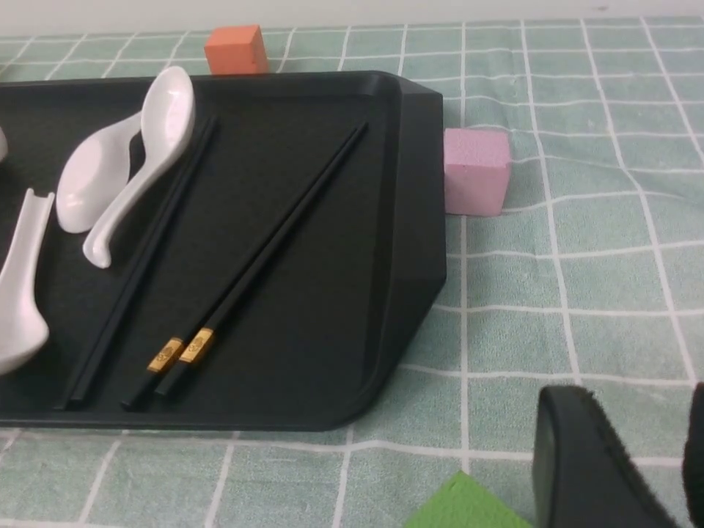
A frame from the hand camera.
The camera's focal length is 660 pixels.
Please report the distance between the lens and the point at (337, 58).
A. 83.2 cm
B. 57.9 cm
B. 57.9 cm
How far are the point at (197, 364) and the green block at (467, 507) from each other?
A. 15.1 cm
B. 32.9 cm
A. 15.1 cm
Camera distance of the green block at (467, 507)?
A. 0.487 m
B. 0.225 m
B. 0.225 m
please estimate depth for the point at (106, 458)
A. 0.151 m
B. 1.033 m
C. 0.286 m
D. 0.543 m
C. 0.286 m
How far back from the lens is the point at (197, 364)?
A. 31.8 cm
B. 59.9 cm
A. 31.8 cm
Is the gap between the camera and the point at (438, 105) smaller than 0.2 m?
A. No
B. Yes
A. No
